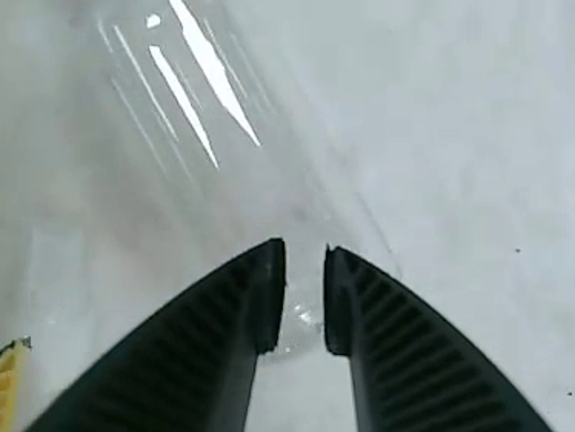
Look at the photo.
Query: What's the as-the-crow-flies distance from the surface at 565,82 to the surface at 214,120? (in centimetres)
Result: ~9.5 cm
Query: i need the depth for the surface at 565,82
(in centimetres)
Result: ~17.8 cm
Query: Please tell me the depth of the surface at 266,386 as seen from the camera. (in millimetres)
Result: ~193 mm
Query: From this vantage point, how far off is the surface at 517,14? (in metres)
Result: ~0.179 m
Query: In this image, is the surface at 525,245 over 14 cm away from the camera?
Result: Yep
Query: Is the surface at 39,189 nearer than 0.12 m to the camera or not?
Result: Nope
